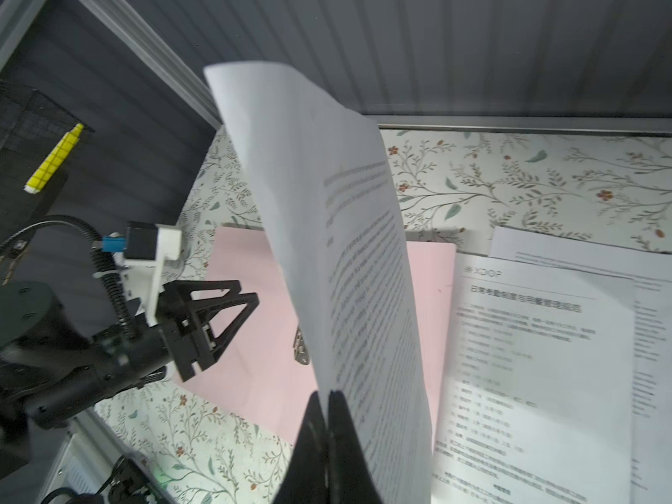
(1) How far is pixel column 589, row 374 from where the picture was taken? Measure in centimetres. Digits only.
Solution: 32.7
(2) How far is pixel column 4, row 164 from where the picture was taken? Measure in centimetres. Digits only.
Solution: 43.2
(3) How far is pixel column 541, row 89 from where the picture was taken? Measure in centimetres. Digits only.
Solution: 40.9
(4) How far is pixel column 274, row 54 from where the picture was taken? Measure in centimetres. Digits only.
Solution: 52.3
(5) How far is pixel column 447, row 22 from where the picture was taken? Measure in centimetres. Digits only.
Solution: 36.8
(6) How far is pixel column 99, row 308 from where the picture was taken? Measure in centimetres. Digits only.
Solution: 63.4
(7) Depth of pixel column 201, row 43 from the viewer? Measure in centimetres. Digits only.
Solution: 56.0
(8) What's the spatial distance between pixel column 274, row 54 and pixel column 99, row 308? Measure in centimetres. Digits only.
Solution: 64.1
